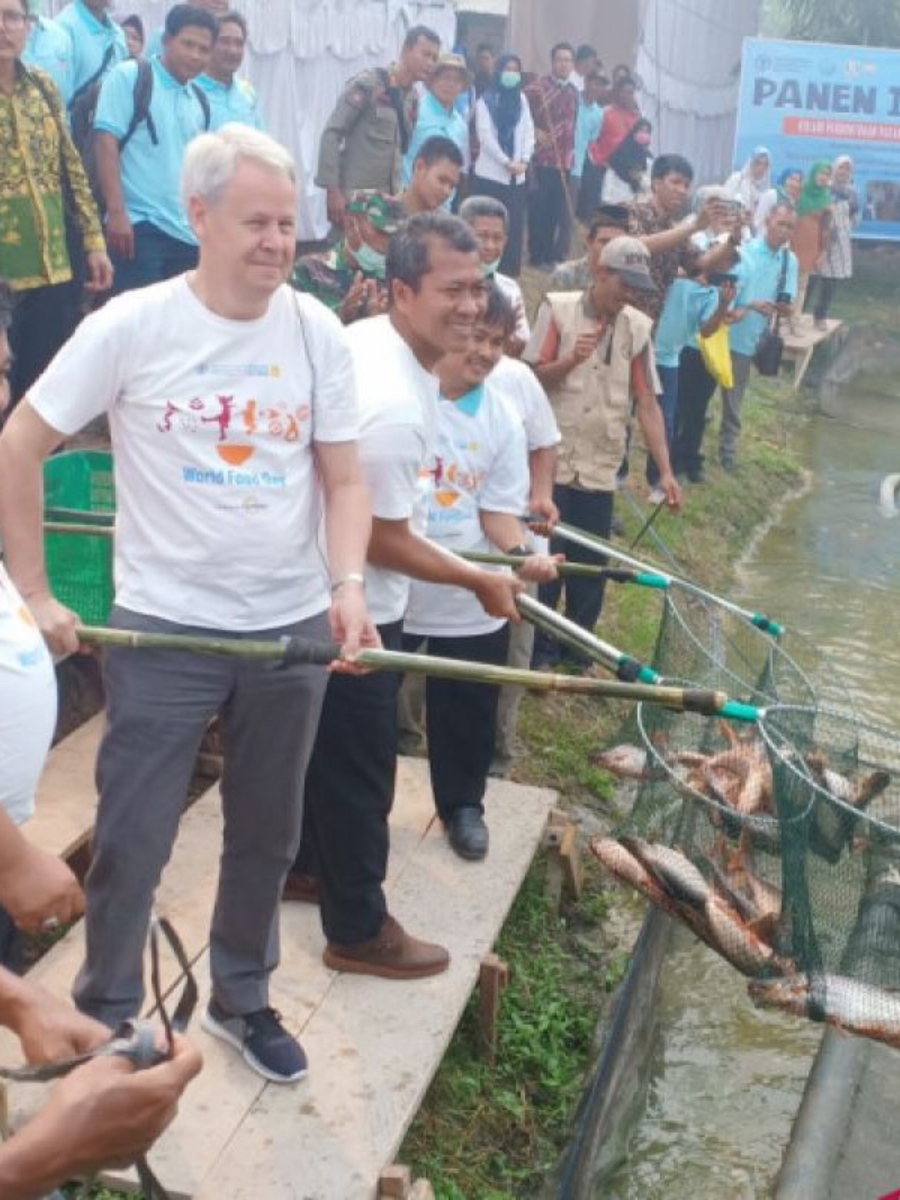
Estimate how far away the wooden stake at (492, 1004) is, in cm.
406.6
